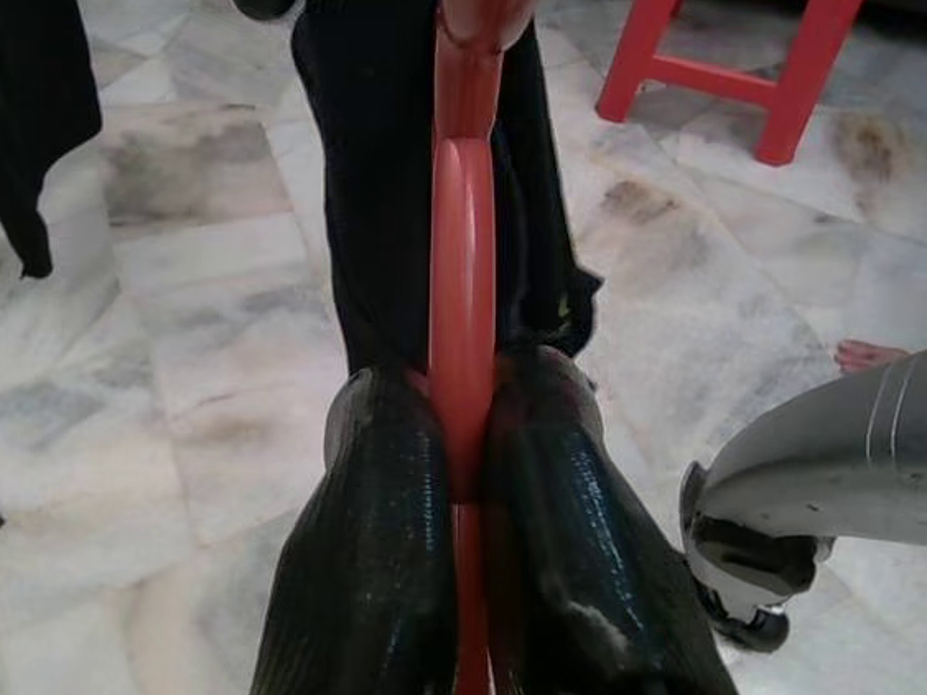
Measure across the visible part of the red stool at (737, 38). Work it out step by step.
True size ≈ 29.9 cm
Opposite edges: (634, 2), (828, 70)
Apparent size = sqrt((828 - 634)^2 + (70 - 2)^2) = 206 px
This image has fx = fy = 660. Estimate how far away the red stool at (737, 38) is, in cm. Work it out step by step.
Distance = focal length * true size / apparent size = 660 * 29.9 / 206 = 95.8 cm
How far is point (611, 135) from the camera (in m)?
1.151
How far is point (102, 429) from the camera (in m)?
0.910
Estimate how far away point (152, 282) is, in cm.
103.1
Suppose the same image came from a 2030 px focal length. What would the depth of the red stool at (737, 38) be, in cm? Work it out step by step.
Distance = focal length * true size / apparent size = 2030 * 29.9 / 206 = 294.6 cm
